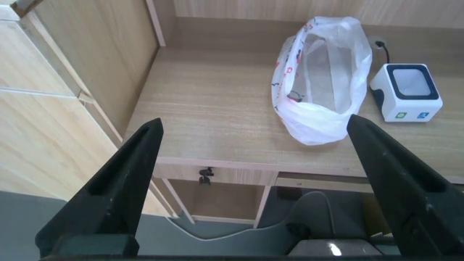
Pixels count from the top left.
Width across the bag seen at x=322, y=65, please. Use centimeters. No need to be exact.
19 cm
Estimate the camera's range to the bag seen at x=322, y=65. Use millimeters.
599 mm
